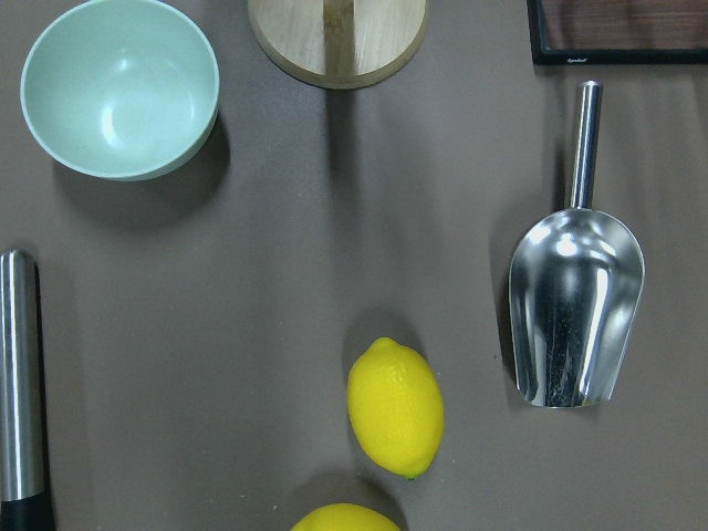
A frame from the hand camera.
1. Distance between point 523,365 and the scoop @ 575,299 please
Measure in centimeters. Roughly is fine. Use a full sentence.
Measured in 3D, the distance from point 523,365 to the scoop @ 575,299 is 6 cm.
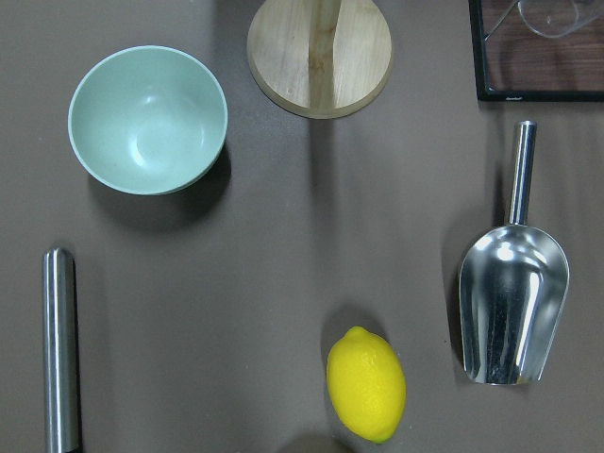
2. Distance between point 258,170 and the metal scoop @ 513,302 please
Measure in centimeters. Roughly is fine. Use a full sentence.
Measured in 3D, the distance from point 258,170 to the metal scoop @ 513,302 is 27 cm.
